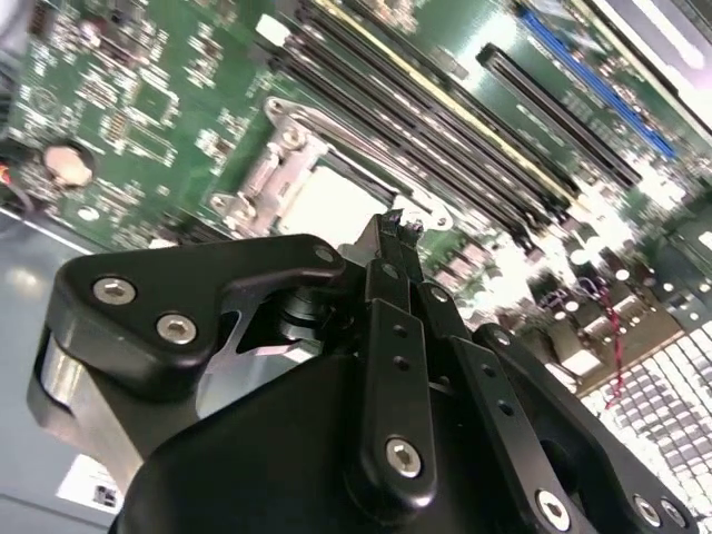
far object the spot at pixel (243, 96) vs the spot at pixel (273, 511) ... the spot at pixel (243, 96)
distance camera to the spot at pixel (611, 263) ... 22.5 centimeters
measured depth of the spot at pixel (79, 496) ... 15.7 centimeters
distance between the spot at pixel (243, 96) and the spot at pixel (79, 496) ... 16.7 centimeters
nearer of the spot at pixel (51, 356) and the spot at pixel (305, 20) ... the spot at pixel (51, 356)
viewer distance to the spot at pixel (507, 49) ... 17.2 centimeters
